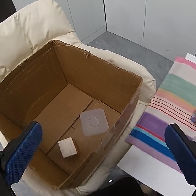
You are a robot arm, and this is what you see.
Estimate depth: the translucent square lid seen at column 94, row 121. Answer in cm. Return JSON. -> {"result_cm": 44.7}
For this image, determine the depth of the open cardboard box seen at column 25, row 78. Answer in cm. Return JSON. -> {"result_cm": 39.9}
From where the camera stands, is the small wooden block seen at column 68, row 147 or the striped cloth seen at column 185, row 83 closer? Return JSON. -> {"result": "small wooden block"}
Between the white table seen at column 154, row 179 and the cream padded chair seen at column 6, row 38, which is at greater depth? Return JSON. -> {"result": "cream padded chair"}
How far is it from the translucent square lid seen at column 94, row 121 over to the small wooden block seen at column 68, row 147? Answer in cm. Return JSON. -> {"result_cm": 11.6}
